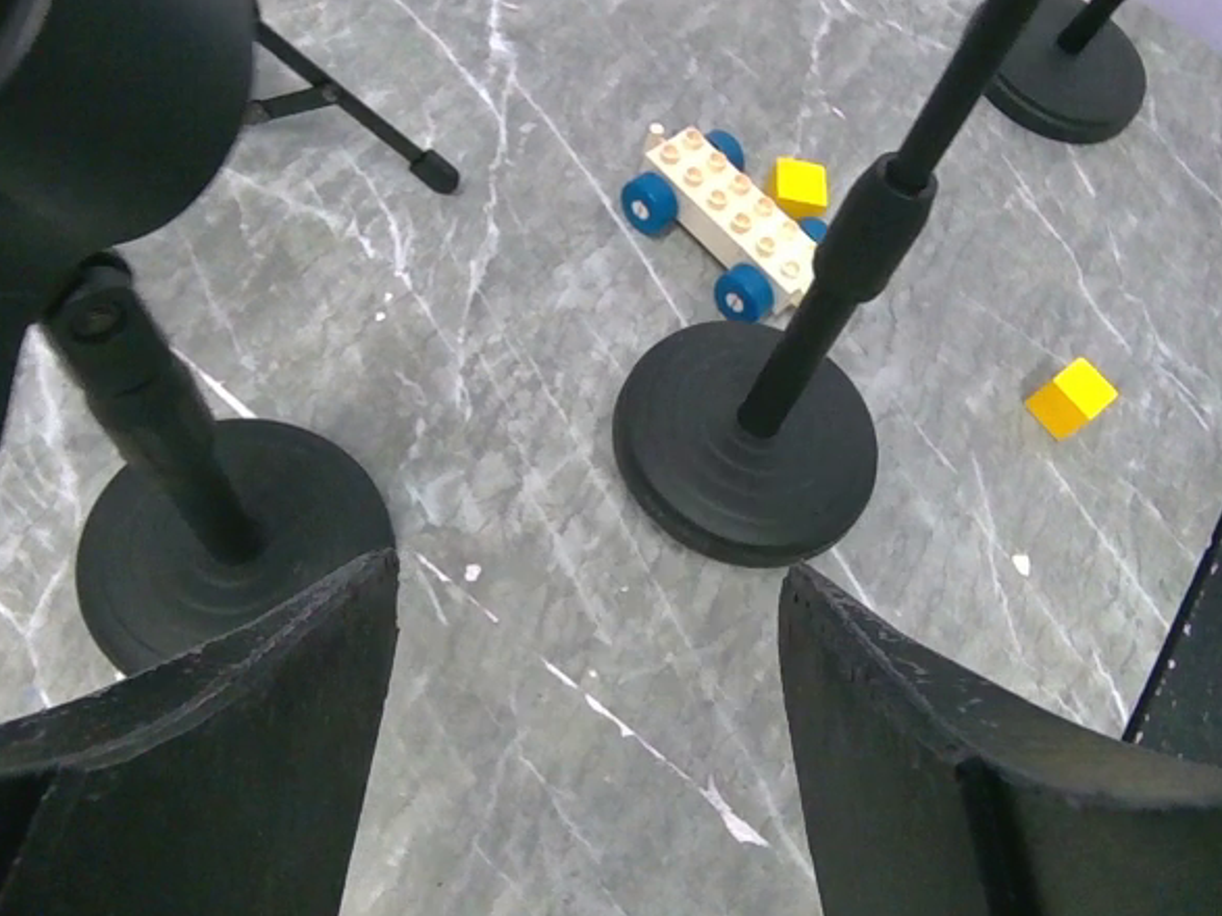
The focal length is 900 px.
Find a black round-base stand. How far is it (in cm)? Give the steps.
Pixel: (758, 502)
Edge pixels: (629, 376), (861, 515)
Size in the image = √((861 - 629)² + (515 - 376)²) = 270 px
Actual size ≈ 11.3 cm
Depth = focal length × actual size / size in the image = 900 × 11.3 / 270 = 37.7 cm
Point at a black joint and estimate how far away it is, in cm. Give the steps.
Pixel: (881, 221)
Edge pixels: (839, 212), (905, 251)
Size in the image = √((905 - 839)² + (251 - 212)²) = 77 px
Actual size ≈ 2.2 cm
Depth = focal length × actual size / size in the image = 900 × 2.2 / 77 = 25.7 cm
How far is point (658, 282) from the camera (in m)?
0.427
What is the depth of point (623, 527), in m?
0.374
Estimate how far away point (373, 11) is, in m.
0.459
